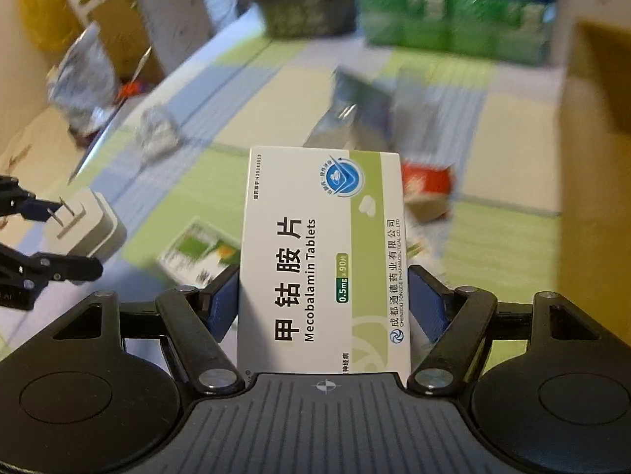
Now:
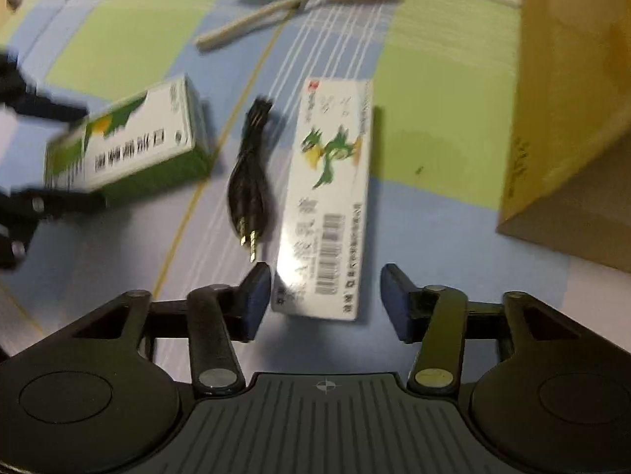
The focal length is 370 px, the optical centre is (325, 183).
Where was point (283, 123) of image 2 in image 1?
hidden
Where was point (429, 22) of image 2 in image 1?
[479, 245]
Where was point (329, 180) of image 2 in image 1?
hidden
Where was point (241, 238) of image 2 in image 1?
hidden
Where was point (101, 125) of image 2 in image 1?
hidden
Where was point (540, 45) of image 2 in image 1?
[574, 272]
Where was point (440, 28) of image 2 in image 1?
[489, 250]
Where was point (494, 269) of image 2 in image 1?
hidden
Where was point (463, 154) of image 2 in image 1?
hidden
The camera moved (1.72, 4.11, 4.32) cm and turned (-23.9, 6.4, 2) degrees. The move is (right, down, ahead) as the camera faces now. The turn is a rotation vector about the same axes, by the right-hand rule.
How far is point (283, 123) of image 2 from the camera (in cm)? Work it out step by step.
In image 1: hidden, so can't triangulate
Depth by eye ≈ 21.7 cm
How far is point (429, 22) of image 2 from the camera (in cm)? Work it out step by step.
In image 1: (479, 245)
Lens distortion: too large to triangulate
Depth by eye ≈ 23.5 cm
